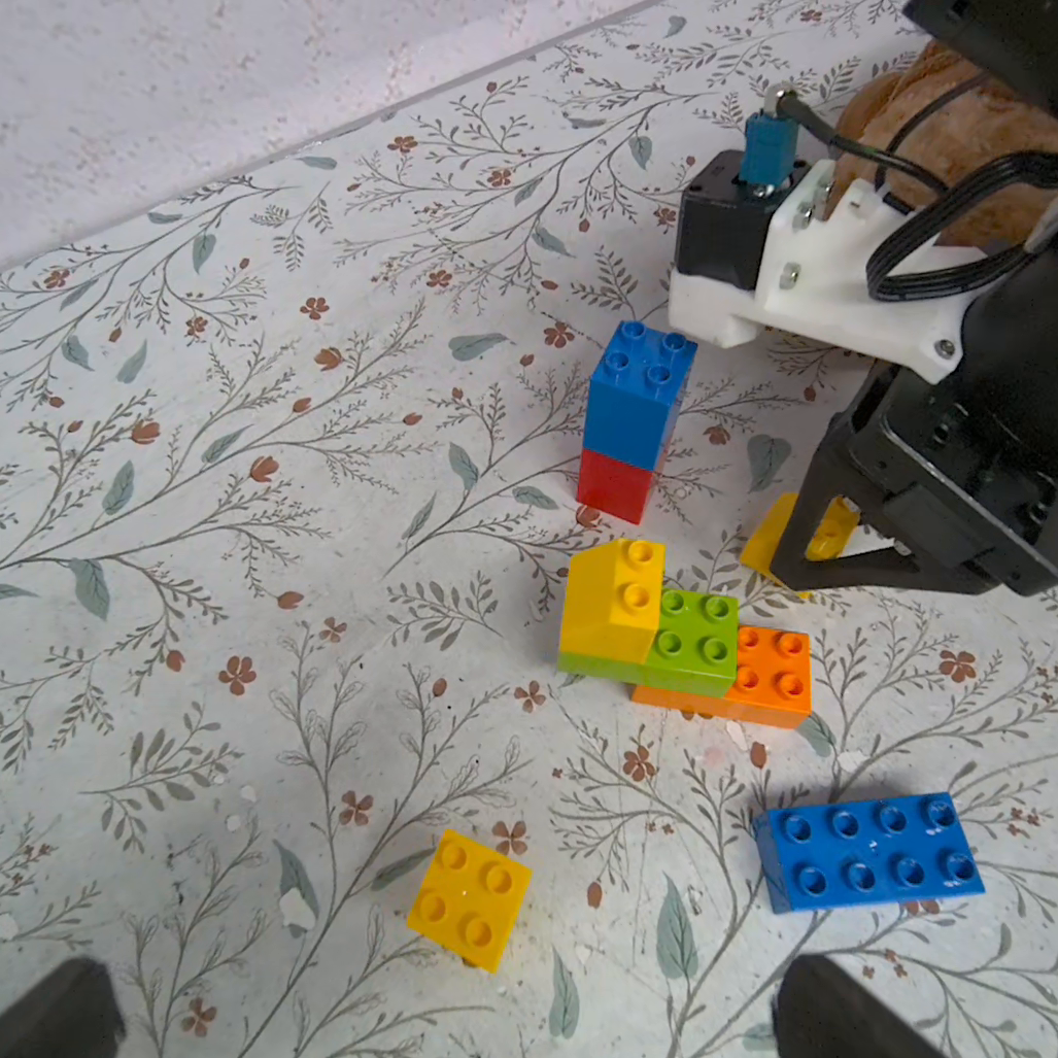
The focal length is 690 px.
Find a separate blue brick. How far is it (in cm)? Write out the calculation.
Location: (857, 853)
Opposite edges: (763, 864), (967, 843)
Apparent size = √((967 − 763)² + (864 − 843)²) = 205 px
Physical size ≈ 6.6 cm
Depth = focal length × physical size / apparent size = 690 × 6.6 / 205 = 22.2 cm
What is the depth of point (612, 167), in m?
0.425
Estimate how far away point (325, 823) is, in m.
0.274
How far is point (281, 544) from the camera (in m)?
0.331
